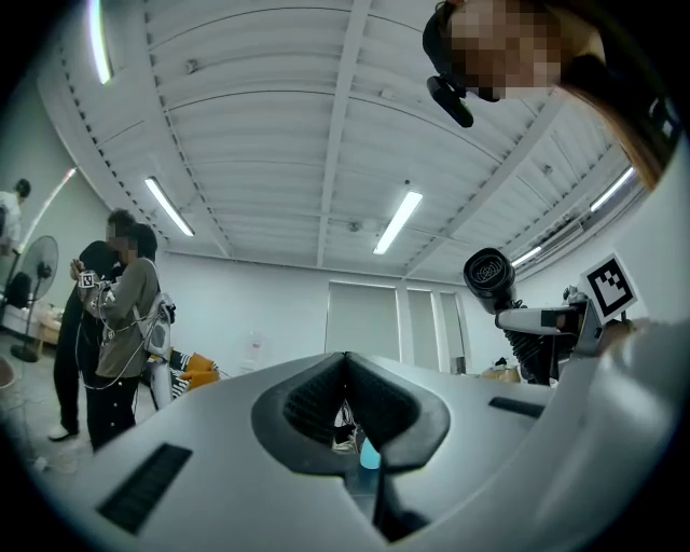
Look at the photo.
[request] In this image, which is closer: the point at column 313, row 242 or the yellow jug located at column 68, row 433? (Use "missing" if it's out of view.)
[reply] missing
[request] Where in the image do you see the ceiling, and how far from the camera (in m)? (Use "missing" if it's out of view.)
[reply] column 322, row 129, 1.35m
